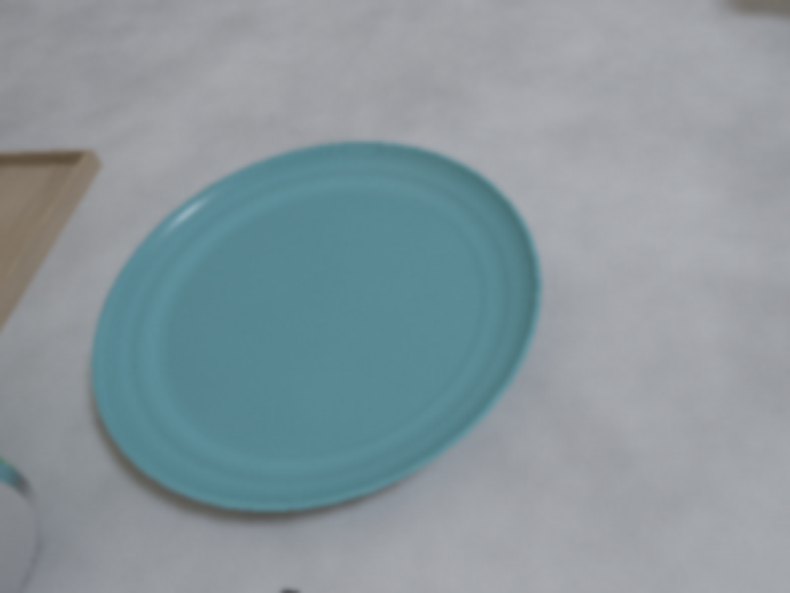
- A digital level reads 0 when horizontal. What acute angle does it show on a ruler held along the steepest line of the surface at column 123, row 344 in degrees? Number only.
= 25
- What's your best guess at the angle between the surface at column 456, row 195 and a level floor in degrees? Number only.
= 22
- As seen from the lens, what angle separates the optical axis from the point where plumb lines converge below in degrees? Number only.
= 39
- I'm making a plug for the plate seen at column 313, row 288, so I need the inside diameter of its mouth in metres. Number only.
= 0.161
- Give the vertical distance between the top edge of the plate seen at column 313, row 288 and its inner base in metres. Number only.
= 0.010
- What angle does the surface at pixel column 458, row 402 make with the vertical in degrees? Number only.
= 68
